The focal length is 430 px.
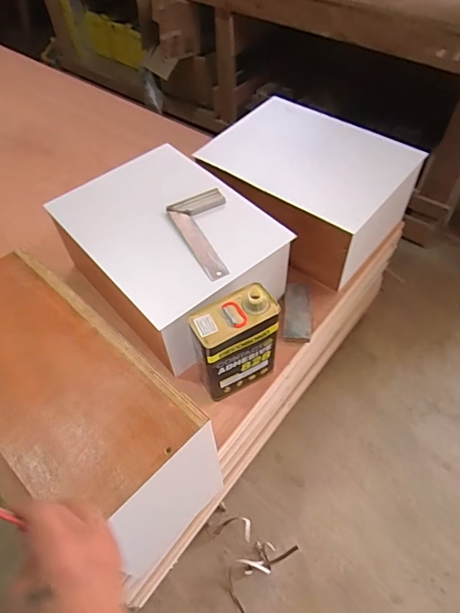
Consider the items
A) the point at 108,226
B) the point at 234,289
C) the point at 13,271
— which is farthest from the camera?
the point at 108,226

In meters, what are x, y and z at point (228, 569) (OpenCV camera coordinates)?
(-0.005, 0.697, 1.129)

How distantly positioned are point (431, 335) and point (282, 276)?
0.787 metres

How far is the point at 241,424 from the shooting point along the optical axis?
95.3 centimetres

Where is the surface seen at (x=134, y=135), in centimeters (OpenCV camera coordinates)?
(-34.5, -62.1, 157.3)

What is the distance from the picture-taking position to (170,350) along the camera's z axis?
99.2 cm

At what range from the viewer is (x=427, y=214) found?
1656 mm

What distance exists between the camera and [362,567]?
1145 millimetres

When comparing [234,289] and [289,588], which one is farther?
[289,588]

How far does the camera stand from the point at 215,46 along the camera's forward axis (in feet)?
5.807

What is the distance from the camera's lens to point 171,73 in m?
1.994

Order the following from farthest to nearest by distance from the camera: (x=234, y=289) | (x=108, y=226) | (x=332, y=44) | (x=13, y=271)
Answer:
(x=332, y=44), (x=108, y=226), (x=234, y=289), (x=13, y=271)

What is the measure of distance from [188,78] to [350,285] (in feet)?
4.552

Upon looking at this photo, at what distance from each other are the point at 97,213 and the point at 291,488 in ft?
3.079

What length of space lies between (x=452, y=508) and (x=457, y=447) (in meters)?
0.183

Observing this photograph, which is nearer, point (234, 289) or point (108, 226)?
point (234, 289)

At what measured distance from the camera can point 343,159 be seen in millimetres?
1093

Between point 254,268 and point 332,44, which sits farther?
point 332,44

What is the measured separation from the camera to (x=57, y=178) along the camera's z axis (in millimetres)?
1477

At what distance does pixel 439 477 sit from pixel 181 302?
964 mm

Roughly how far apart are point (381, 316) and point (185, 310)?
3.062ft

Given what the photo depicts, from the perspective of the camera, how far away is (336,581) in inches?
44.06

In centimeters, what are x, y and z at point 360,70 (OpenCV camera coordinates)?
(48.4, -87.3, 160.4)
